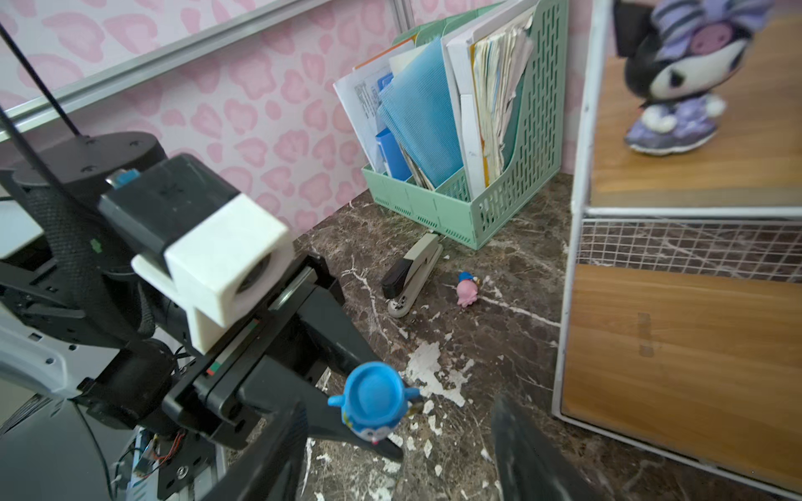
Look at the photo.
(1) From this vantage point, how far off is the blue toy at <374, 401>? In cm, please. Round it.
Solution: approximately 11 cm
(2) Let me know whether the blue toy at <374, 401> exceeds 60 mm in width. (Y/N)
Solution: N
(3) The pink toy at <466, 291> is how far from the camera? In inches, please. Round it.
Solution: approximately 16 in
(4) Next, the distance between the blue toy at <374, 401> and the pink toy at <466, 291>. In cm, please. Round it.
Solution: approximately 31 cm
